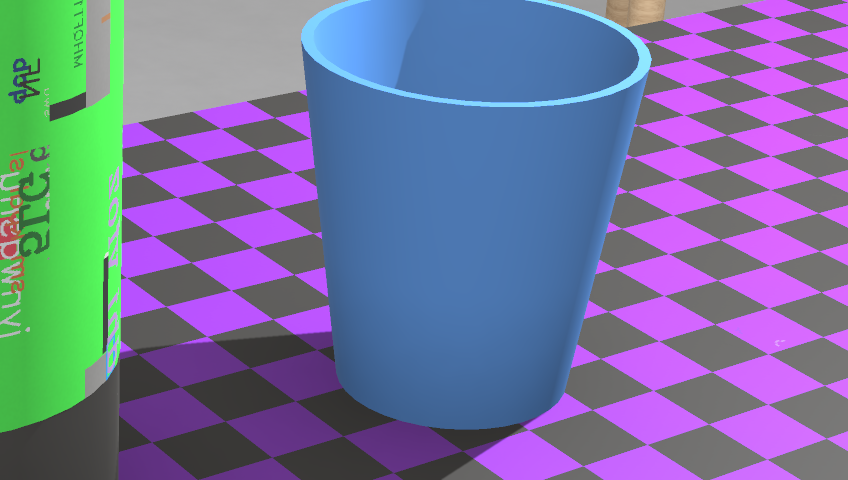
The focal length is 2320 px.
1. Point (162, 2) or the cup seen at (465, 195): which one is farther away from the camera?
Point (162, 2)
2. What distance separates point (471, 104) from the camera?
53.3 centimetres
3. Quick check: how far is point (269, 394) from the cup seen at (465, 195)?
8.4 centimetres
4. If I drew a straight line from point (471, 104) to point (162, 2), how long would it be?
233.9 centimetres
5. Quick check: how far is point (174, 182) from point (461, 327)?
17.7 centimetres
